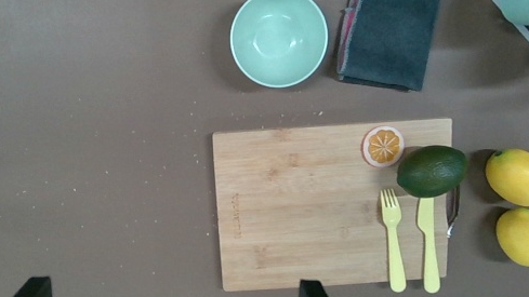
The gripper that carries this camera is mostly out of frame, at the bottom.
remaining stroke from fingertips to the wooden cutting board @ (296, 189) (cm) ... 41.7
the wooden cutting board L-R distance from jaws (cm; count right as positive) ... +14.0
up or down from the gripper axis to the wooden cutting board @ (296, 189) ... down
